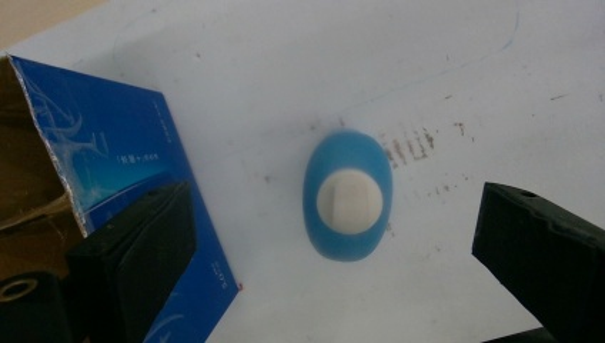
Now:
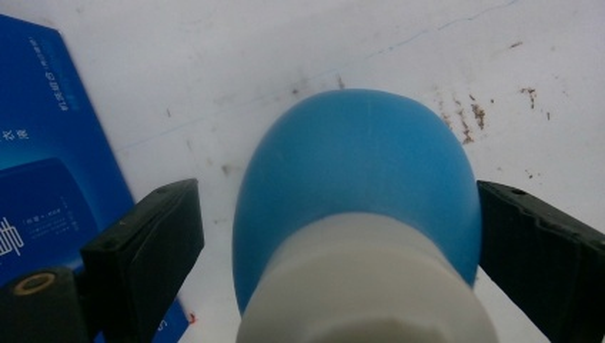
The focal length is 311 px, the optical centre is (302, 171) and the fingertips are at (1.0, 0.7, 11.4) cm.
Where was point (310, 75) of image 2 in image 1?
[322, 117]
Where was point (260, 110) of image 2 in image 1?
[290, 140]
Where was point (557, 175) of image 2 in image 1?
[483, 177]
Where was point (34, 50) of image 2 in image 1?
[154, 107]
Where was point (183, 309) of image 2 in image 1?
[234, 279]
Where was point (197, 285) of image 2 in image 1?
[244, 261]
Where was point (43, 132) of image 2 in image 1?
[164, 156]
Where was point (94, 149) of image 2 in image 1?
[183, 167]
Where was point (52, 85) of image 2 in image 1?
[163, 127]
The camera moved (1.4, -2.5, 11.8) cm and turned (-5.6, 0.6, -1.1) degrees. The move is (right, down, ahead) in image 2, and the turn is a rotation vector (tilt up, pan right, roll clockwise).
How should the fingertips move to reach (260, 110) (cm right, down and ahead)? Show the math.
Match in image 1: (290, 140)
Lens distortion: small
Corrected for the turn = (290, 140) rotated by (5.6, -0.6, 1.1) degrees = (287, 109)
Disparity in x = 287 - 260 = 27 px
Pixels from centre = 287 - 302 = -15 px
Depth = (focal length · move right - pixels from centre · move ahead) / disparity = (311 · 1.4 - (-15) · 11.8) / 27 = (435.4 - (-177)) / 27 = 612.4 / 27 = 22.7 cm
Right of the camera = (x - centre x) · depth / focal length = (260 - 302) · 22.7 / 311 = -3.1 cm
Down from the camera = (y - centre y) · depth / focal length = (110 - 171) · 22.7 / 311 = -4.5 cm
Offset = (right, down, depth) - fingertips = (-3.1, -4.5, 22.7) - (1.0, 0.7, 11.4) = (-4.1, -5.2, 11.3) cm
Would closing now pinch that exact spot? no
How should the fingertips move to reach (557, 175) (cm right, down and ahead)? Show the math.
Match in image 1: (483, 177)
Lens distortion: small
Corrected for the turn = (483, 177) rotated by (5.6, -0.6, 1.1) degrees = (479, 150)
Disparity in x = 479 - 557 = -78 px
Pixels from centre = 479 - 302 = 177 px
Depth = (focal length · move right - pixels from centre · move ahead) / disparity = (311 · 1.4 - 177 · 11.8) / (-78) = (435.4 - 2088.6) / (-78) = -1653.2 / (-78) = 21.2 cm
Right of the camera ≈ 17.5 cm
Down from the camera ≈ 0.2 cm
Offset = (right, down, depth) - fingertips = (17.5, 0.2, 21.2) - (1.0, 0.7, 11.4) = (16.5, -0.5, 9.8) cm
Would closing now pinch that exact spot? no
